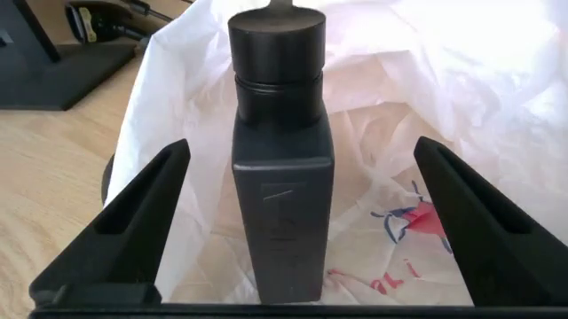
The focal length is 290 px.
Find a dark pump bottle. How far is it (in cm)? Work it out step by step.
Pixel: (282, 144)
Endpoints: (233, 154), (332, 148)
Size in pixels = √((332 − 233)² + (154 − 148)²) = 99 px
Real size ≈ 3.4 cm
Distance = focal length × real size ÷ size in pixels = 290 × 3.4 ÷ 99 = 10.0 cm
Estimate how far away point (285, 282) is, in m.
0.145
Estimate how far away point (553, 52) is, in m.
0.139
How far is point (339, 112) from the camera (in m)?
0.247
